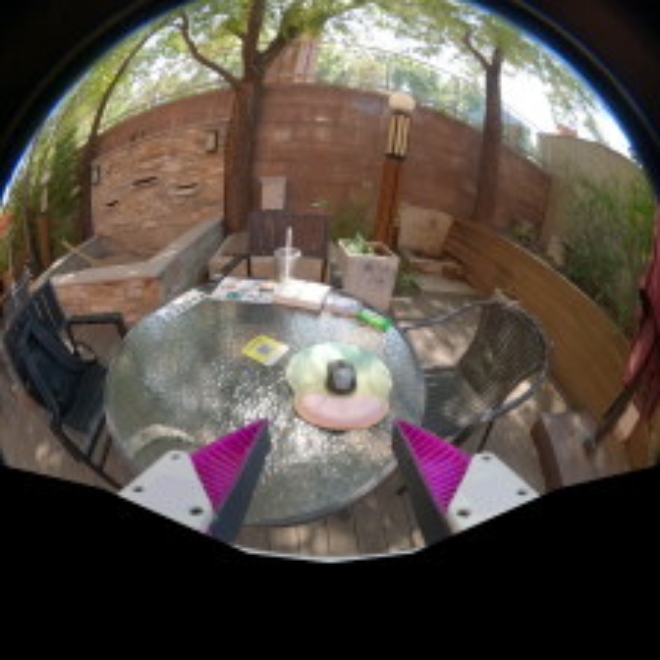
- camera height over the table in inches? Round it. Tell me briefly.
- The lens's height over the table is 16 in.
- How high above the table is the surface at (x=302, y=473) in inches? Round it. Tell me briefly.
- The surface at (x=302, y=473) is 0 in above the table.
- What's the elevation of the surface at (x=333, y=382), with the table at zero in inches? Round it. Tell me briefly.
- Relative to the table, the height of the surface at (x=333, y=382) is 1 in.
